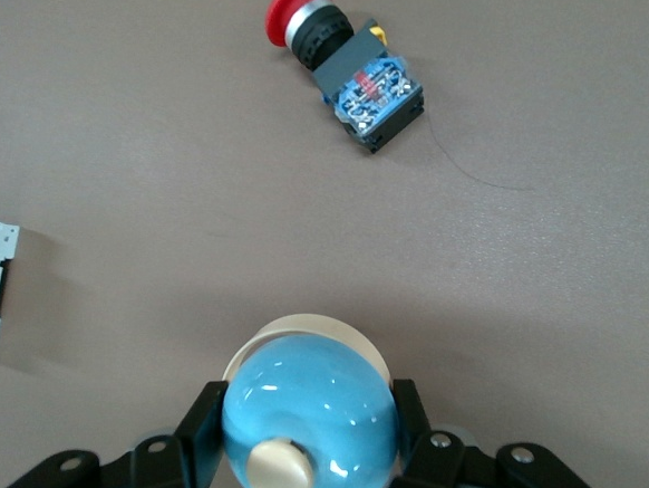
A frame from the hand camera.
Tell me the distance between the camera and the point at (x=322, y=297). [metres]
0.209 m

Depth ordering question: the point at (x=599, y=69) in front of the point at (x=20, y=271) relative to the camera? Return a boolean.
True

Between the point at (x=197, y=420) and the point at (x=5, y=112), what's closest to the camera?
The point at (x=197, y=420)

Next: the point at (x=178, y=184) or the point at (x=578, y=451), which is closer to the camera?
The point at (x=578, y=451)

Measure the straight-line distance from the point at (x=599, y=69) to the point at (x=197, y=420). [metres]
0.208 m

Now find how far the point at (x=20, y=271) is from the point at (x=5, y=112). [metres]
0.102 m

